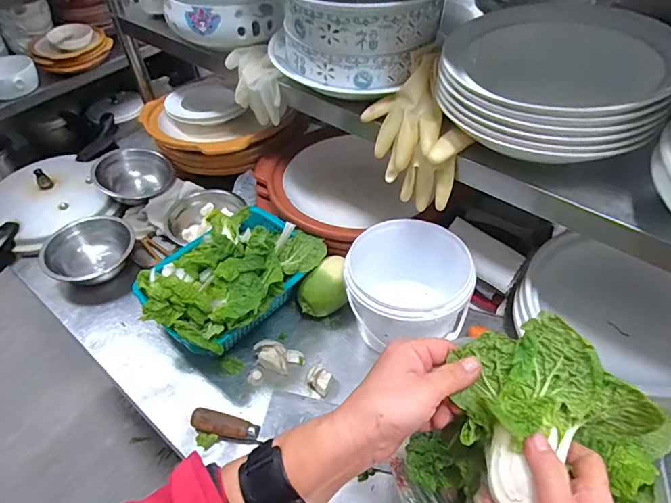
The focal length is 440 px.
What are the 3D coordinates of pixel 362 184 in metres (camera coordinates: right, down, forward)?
(0.064, -0.157, 1.035)

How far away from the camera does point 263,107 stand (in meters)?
0.860

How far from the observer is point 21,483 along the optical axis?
4.635 feet

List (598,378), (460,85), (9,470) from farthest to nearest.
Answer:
(9,470)
(460,85)
(598,378)

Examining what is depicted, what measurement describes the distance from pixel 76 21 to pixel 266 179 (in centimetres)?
158.8

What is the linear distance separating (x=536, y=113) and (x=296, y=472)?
0.528 metres

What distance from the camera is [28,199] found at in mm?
1006

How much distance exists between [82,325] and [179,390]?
0.832 feet

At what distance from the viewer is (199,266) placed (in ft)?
2.497

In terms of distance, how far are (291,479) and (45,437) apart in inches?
61.10

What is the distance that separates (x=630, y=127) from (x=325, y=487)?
546 millimetres

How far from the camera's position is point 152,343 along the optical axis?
79.9 centimetres

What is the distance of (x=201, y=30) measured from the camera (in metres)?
0.819

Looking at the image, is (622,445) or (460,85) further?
(460,85)

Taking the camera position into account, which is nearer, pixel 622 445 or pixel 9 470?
pixel 622 445

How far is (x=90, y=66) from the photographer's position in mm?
1922

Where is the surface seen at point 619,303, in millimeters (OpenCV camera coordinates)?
(469, 85, 731)

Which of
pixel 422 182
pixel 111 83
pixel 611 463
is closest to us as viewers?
pixel 611 463

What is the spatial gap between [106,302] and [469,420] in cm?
78.4

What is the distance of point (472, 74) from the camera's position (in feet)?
2.076

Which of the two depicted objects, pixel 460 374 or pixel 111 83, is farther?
pixel 111 83

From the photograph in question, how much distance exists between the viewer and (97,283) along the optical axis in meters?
0.872

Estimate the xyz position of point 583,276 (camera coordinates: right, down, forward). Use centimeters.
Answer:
(42.2, 4.2, 75.5)
